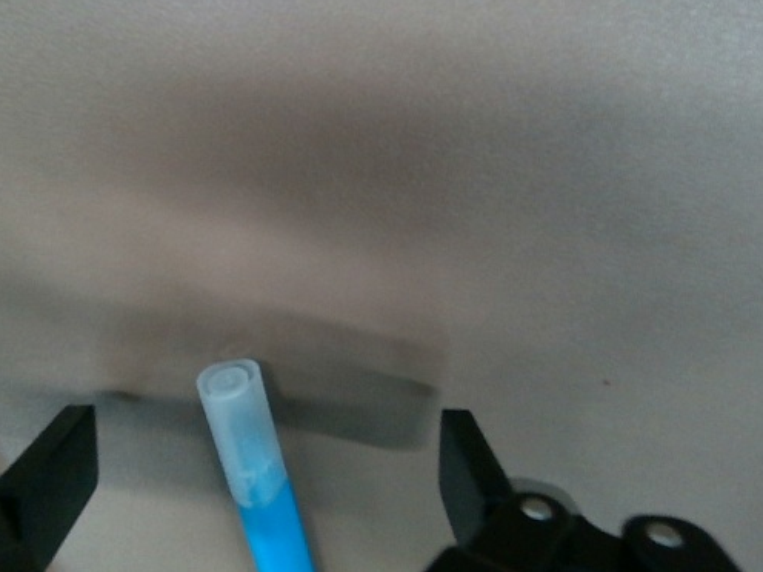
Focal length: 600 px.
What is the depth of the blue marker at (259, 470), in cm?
14.7
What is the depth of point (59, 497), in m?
0.127
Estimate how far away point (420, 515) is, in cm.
16.6
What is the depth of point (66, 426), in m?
0.135
